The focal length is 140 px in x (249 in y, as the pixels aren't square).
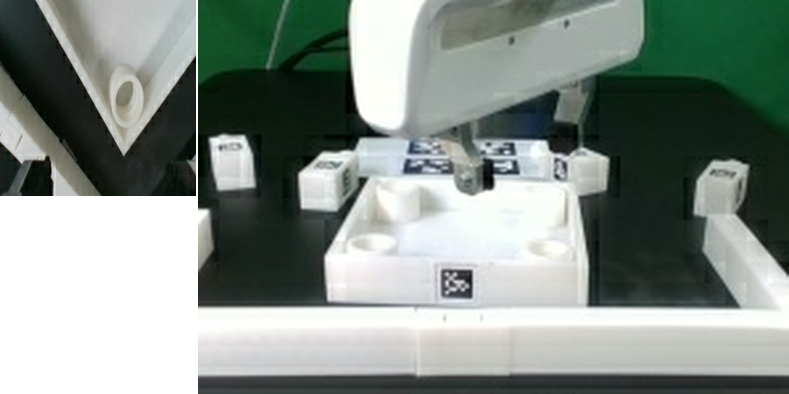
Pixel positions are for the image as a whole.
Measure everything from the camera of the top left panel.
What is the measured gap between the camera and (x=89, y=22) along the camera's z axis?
0.142 metres

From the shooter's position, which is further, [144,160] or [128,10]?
[144,160]

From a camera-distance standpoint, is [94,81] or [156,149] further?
[156,149]

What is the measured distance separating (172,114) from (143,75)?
0.052m

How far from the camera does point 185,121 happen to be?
179 millimetres

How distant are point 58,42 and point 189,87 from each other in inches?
6.23

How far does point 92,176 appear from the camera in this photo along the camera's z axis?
0.184 meters

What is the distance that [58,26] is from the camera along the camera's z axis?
118mm

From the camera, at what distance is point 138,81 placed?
13.2 cm

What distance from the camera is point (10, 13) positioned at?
0.453 ft

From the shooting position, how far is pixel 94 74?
153mm

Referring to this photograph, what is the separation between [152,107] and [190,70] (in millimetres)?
65

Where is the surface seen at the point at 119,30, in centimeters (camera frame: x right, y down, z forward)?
(2.1, -3.9, 14.6)

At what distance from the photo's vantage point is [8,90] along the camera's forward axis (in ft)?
0.466

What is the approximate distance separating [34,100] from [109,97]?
8.5 centimetres

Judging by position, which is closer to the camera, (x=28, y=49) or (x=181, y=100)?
(x=28, y=49)

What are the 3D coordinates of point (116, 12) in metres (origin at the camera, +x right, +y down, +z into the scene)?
(0.017, -0.049, 0.142)
